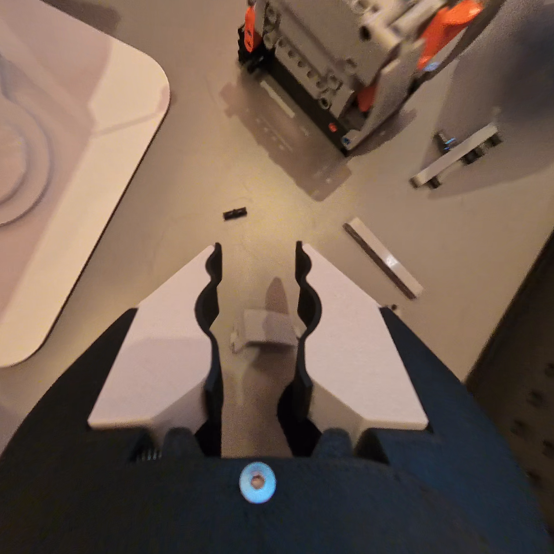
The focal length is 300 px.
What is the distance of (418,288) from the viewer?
0.678 feet

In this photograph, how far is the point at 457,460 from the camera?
5.8 centimetres

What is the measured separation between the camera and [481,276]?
0.221 m

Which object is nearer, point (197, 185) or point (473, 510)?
point (473, 510)

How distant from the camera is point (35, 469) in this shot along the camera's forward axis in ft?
0.169

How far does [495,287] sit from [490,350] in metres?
0.045

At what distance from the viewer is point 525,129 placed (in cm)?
23.2

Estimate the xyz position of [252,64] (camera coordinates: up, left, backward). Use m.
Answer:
(0.140, 0.018, -0.193)

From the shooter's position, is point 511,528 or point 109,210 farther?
point 109,210

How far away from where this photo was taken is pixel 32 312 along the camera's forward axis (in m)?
0.177

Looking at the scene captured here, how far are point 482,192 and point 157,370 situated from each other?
0.817 ft

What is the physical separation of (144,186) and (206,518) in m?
0.195

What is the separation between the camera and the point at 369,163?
21.5cm

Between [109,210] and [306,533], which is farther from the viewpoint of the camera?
[109,210]

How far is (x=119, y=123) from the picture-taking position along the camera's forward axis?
0.190 m

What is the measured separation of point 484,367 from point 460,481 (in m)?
0.189

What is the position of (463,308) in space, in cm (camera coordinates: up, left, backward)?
(-2.2, -13.0, -21.8)

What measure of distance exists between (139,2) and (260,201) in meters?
0.162

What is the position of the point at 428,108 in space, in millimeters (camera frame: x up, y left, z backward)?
(123, -108, -223)

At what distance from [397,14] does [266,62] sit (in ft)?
0.363

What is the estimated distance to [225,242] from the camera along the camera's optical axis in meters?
0.199
